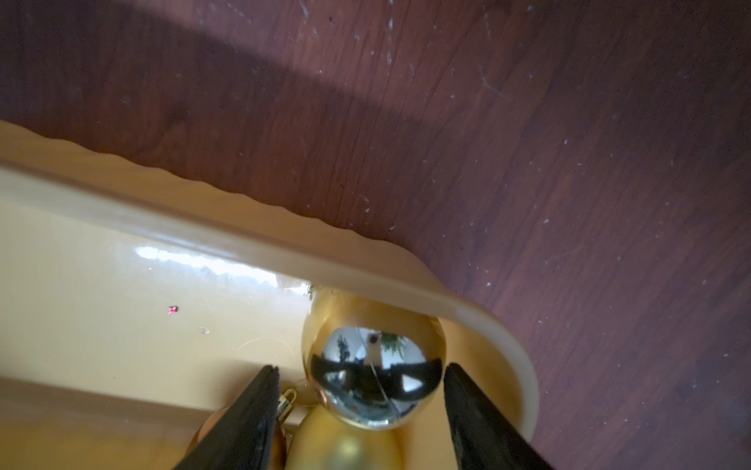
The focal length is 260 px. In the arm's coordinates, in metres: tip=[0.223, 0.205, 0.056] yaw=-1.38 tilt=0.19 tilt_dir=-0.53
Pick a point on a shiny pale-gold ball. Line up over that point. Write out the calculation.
Shiny pale-gold ball: at (374, 358)
Spot straight below the gripper: (364, 381)
Offset right in the picture ~ 0.001 m
Offset up in the picture ~ 0.018 m
Picture right, in the arm's axes = (cos(yaw), sin(yaw)) = (cos(-1.38), sin(-1.38)) = (0.190, -0.982)
Picture up, in the arm's axes = (-sin(yaw), cos(yaw)) = (0.982, 0.190)
Move = offset right * picture right + offset up * picture up = 0.001 * (0.190, -0.982) + 0.018 * (0.982, 0.190) = (0.018, 0.002) m
Target = tip + move = (0.223, 0.205) + (0.018, 0.002) = (0.241, 0.207) m
Distance to move = sqrt(0.018**2 + 0.002**2) = 0.018 m
Lined up before the move (within 0.02 m)? 0.018 < 0.02, so yes
